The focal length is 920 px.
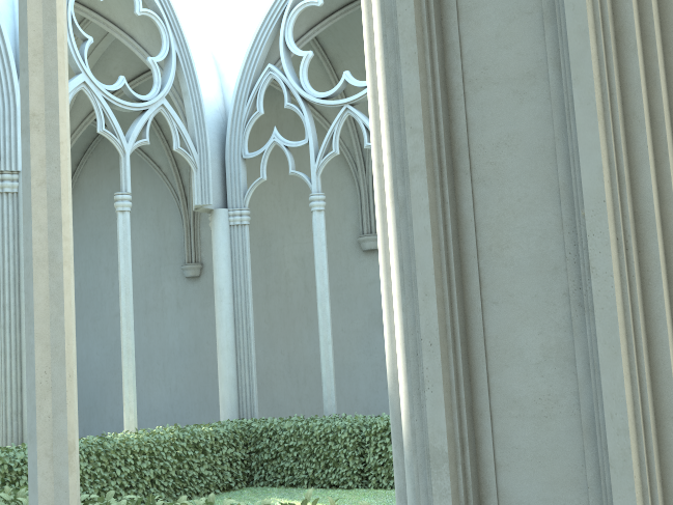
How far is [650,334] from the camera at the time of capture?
1916mm

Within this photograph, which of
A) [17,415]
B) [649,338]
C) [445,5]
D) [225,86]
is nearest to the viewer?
[649,338]

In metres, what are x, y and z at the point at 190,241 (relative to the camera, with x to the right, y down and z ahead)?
(-3.19, -0.25, 20.01)

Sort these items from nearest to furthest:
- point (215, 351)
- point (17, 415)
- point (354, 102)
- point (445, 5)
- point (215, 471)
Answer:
point (445, 5)
point (17, 415)
point (215, 471)
point (354, 102)
point (215, 351)

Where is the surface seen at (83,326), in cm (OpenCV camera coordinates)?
(-608, 177, 2197)

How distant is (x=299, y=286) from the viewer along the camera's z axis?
60.5 ft

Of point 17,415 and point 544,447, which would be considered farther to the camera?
point 17,415

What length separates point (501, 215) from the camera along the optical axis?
2133 millimetres

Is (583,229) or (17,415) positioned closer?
(583,229)

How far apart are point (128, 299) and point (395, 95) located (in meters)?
10.2

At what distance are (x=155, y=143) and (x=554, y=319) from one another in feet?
61.3

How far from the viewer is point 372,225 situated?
17.4 metres

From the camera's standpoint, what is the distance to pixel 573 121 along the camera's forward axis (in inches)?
78.4

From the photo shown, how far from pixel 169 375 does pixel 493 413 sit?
61.5 feet

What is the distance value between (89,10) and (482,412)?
1323 cm

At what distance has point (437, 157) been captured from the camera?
7.13 feet

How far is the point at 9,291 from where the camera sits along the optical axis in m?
10.5

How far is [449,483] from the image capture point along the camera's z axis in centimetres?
207

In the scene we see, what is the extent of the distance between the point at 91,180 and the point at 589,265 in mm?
21303

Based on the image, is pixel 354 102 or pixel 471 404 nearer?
pixel 471 404

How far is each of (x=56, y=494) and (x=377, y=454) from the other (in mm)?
8046

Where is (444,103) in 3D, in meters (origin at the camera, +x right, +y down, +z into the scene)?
(0.26, -0.36, 2.21)

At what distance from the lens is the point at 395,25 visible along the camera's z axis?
2.28 metres
